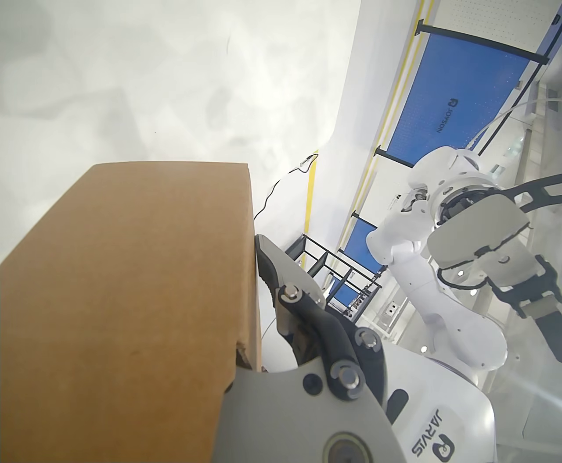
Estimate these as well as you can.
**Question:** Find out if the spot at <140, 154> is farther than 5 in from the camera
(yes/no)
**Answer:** Yes.

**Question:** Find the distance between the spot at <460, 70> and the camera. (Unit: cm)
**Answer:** 185.4 cm.

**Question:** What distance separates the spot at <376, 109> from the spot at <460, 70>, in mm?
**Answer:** 823 mm.

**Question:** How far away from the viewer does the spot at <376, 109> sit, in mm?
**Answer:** 2289 mm.

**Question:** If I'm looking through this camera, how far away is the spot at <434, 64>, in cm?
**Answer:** 198.3 cm.

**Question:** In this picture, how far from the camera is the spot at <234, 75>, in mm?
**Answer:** 288 mm.

